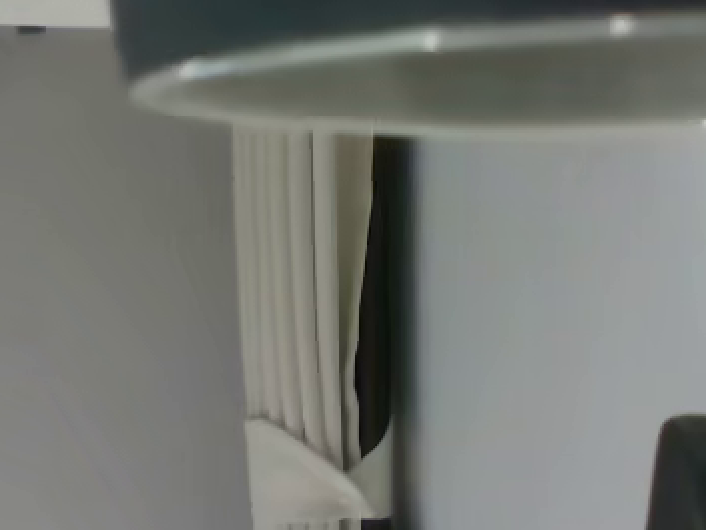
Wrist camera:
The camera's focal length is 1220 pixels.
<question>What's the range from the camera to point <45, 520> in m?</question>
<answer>Estimated at 1.39 m.</answer>
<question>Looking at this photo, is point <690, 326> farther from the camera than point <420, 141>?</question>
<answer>No.</answer>
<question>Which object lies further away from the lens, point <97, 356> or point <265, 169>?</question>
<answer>Point <97, 356>, I'd say.</answer>
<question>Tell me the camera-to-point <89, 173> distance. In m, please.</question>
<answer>Depth: 1.40 m.</answer>
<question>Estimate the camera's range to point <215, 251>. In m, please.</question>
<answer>Close to 1.42 m.</answer>
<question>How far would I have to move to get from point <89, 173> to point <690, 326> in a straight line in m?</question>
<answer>They're about 0.91 m apart.</answer>
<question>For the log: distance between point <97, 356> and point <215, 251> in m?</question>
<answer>They're about 0.18 m apart.</answer>
